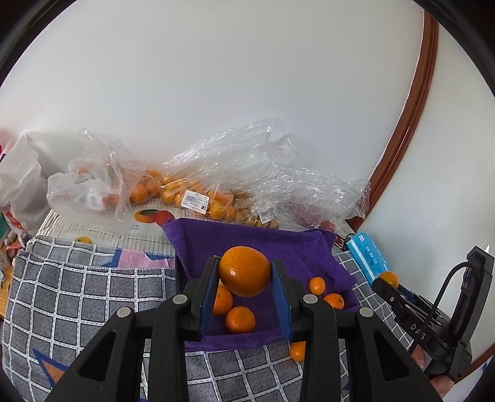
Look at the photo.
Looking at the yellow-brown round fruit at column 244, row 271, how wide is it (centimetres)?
3.1 cm
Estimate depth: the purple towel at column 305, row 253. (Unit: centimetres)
41.0 cm
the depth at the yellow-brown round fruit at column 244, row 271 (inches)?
4.1 in
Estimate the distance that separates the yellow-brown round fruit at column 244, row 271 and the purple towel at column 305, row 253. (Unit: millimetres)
339 mm
